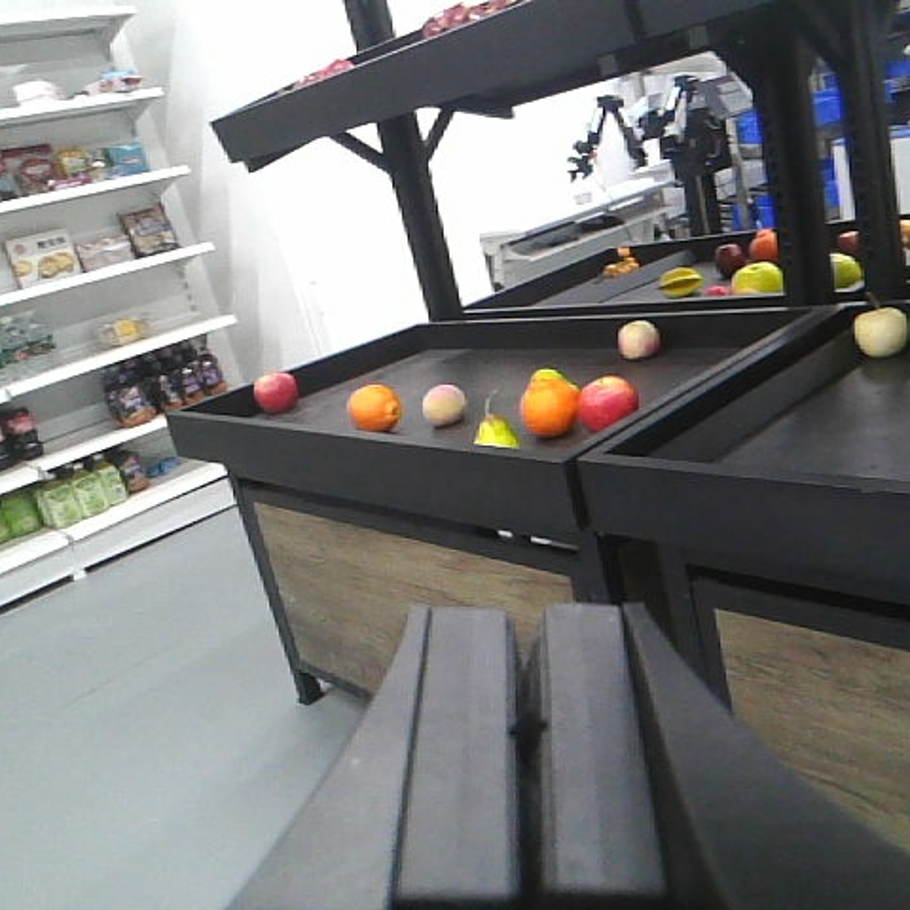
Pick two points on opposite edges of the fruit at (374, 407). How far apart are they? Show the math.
Real size ≈ 9.4 cm
Endpoints: (347, 407), (400, 407)
Size in the image = 400 - 347 = 53 px
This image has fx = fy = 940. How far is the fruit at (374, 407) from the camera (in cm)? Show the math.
Distance = focal length * real size / size in the image = 940 * 9.4 / 53 = 166.7 cm
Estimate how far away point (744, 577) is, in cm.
115.0
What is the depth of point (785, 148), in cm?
159.0
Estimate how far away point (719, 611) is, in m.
1.17
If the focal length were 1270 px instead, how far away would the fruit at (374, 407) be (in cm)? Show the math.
Distance = focal length * real size / size in the image = 1270 * 9.4 / 53 = 225.2 cm
